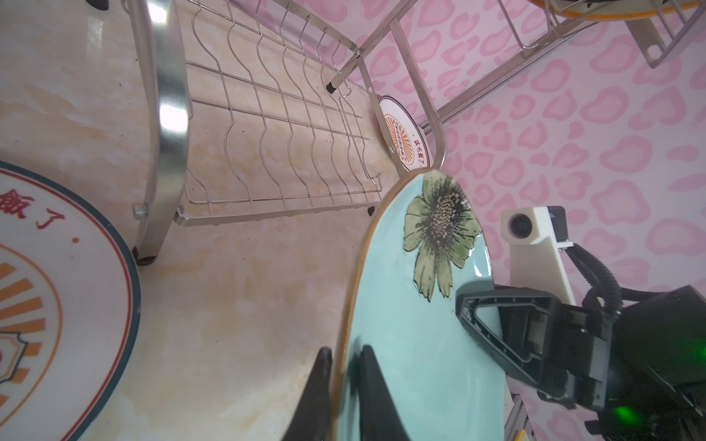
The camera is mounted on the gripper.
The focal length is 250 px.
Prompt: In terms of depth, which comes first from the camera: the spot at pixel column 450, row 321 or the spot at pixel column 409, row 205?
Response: The spot at pixel column 409, row 205, by the look of it.

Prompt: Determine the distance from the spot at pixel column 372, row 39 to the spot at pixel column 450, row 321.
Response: Somewhere around 38.4 centimeters.

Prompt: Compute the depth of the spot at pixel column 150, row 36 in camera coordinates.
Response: I'd say 9.5 centimeters.

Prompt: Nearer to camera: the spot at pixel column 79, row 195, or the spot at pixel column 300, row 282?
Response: The closer one is the spot at pixel column 79, row 195.

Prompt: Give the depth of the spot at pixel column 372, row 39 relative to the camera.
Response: It's roughly 37.6 centimeters from the lens.

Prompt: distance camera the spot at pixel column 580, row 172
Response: Depth: 55.7 centimeters.

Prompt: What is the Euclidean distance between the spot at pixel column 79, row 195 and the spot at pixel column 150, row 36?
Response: Best guess: 14.9 centimeters.

